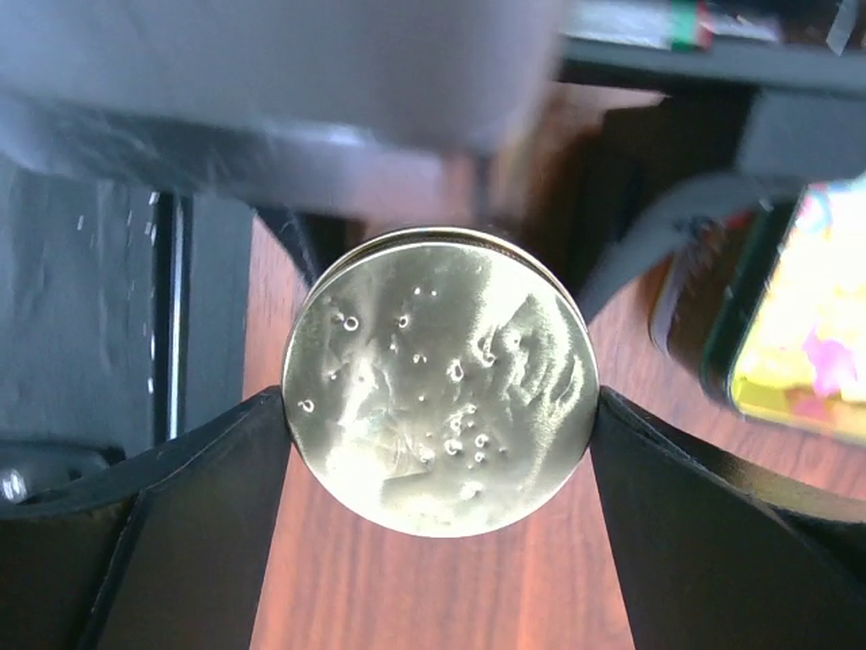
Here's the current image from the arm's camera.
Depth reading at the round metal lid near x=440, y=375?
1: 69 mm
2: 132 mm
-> 2
